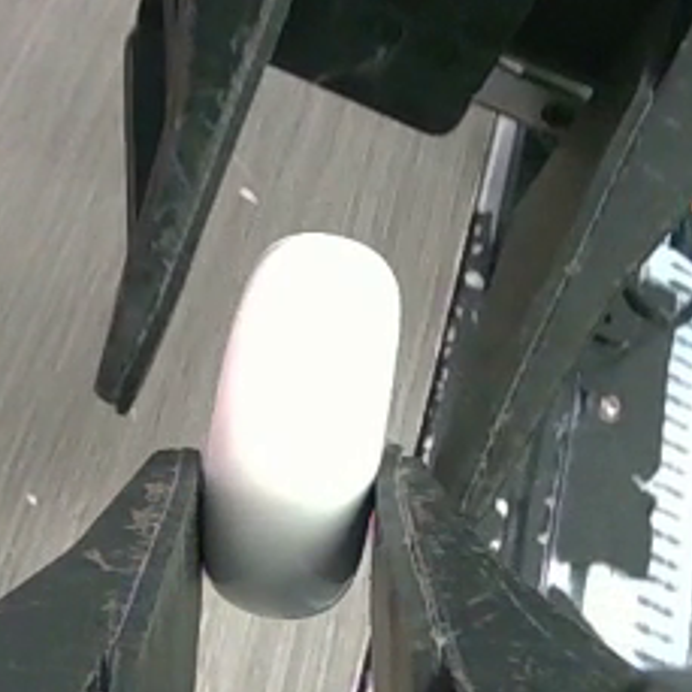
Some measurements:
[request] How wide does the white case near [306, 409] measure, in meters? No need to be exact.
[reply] 0.02
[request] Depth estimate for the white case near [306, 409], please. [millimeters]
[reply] 130
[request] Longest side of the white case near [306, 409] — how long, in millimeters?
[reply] 46
